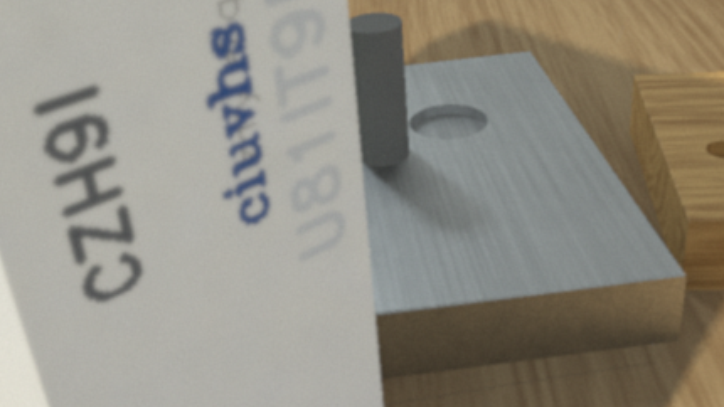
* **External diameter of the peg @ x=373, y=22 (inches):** 0.7
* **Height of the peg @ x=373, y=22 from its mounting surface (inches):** 1.8
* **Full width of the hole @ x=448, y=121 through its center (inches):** 1.0
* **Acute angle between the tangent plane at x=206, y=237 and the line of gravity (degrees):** 0
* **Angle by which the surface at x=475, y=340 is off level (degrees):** 90
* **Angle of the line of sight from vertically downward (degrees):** 59
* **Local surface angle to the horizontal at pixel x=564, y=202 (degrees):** 0
